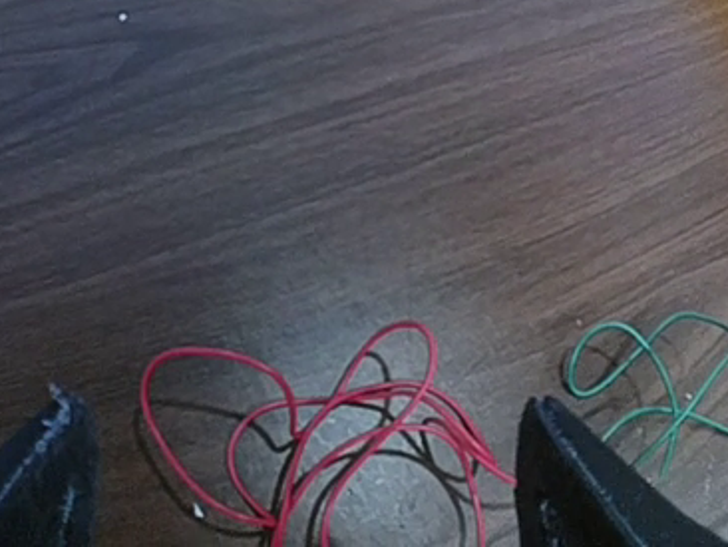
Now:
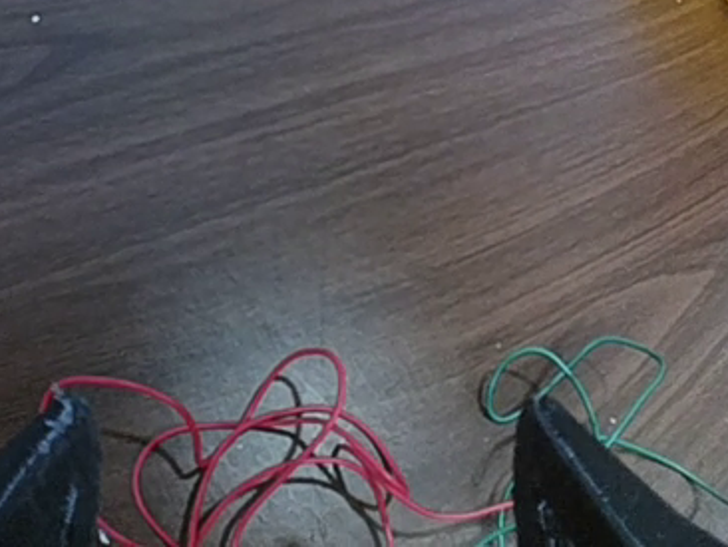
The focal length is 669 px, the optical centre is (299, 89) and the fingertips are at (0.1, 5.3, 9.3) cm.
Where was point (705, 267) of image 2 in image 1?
out of view
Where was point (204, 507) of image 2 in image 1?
[295, 479]
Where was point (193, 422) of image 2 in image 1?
[291, 397]
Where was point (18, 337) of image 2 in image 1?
[116, 319]
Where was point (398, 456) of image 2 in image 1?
[484, 429]
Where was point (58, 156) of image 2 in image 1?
[151, 146]
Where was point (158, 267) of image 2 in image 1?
[251, 250]
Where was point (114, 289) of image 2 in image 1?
[209, 272]
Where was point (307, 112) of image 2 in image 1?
[390, 100]
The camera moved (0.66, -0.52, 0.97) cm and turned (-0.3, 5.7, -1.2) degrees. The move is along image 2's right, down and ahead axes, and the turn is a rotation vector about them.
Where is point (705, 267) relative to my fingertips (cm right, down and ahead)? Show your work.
In image 1: out of view, so can't triangulate
Depth by eye ~ 24.5 cm
Right of the camera ~ 17.5 cm
Down from the camera ~ 7.7 cm
Offset = (right, down, depth) - fingertips = (17.5, 7.7, 24.5) - (0.1, 5.3, 9.3) = (17.4, 2.4, 15.2) cm
Between the fingers? no
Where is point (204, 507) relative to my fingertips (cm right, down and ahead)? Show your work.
In image 1: (295, 479)
Lens distortion: too large to triangulate
Depth by eye ~ 16.7 cm
Right of the camera ~ -2.7 cm
Down from the camera ~ 12.1 cm
Offset = (right, down, depth) - fingertips = (-2.7, 12.1, 16.7) - (0.1, 5.3, 9.3) = (-2.8, 6.8, 7.4) cm
Between the fingers? no
